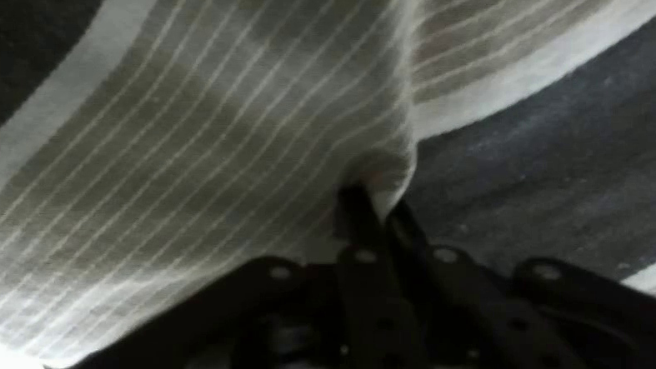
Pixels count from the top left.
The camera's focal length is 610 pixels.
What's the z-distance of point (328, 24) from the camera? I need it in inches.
Close to 5.3 in.
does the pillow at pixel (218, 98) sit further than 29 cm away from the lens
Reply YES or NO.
NO
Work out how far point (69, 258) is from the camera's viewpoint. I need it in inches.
I'd estimate 6.0 in.
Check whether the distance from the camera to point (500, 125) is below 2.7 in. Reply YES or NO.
NO
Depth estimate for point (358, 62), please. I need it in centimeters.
14.0 cm from the camera.
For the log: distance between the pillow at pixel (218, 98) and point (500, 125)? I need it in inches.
2.9 in
